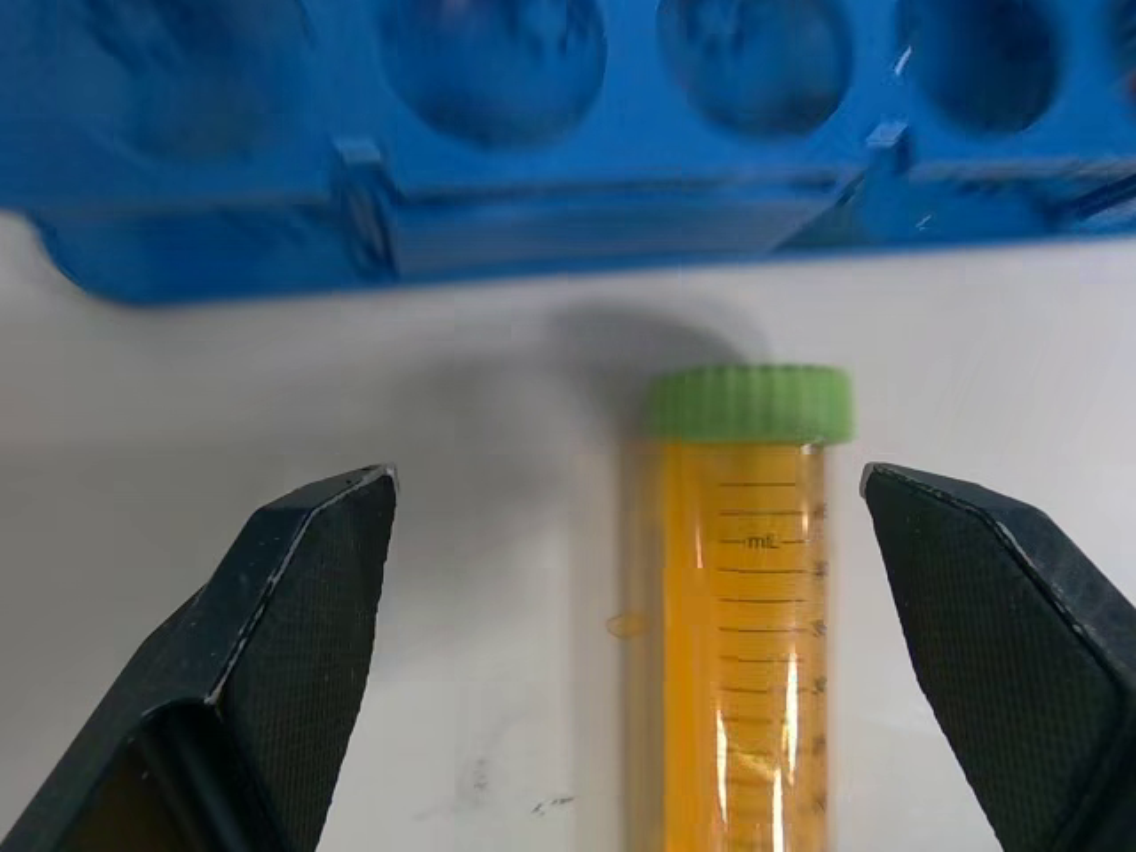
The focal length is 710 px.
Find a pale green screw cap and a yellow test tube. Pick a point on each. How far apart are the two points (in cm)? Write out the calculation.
Pale green screw cap: pixel (778, 403), depth ≈ 11.4 cm
Yellow test tube: pixel (728, 675), depth ≈ 11.9 cm
Difference across the image ≈ 4.7 cm
Depth difference = 11.9 - 11.4 = 0.5 cm
Distance = sqrt(difference across the image^2 + depth difference^2) = sqrt(4.7^2 + 0.5^2) = 4.7 cm
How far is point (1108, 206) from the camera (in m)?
0.149
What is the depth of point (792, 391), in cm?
11.4
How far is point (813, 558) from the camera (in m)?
0.118
